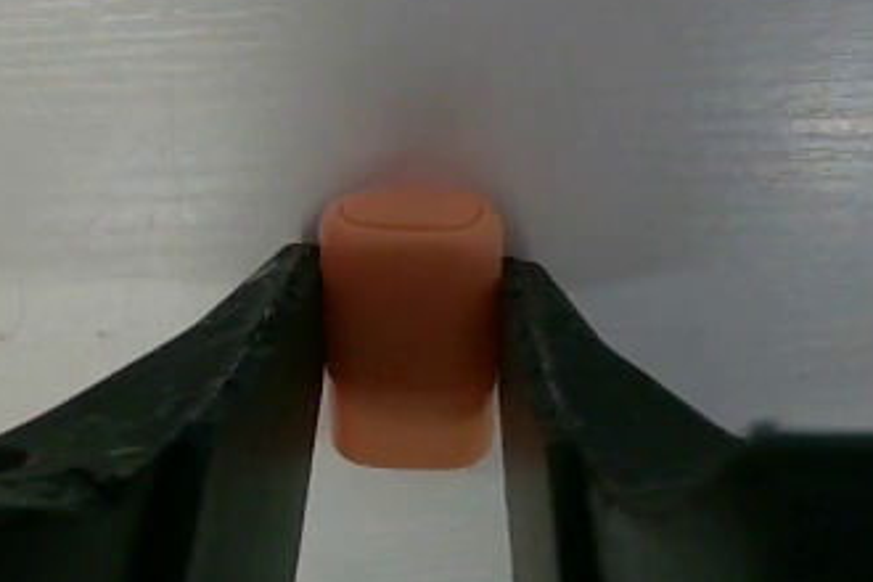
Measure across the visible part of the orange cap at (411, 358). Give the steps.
Real size ~ 3.9 cm
Endpoints: (411, 189), (411, 466)
Size in pixels = 466 - 189 = 277 px
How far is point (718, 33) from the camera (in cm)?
13.3
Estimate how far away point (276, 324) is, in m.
0.11
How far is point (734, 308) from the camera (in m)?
0.15
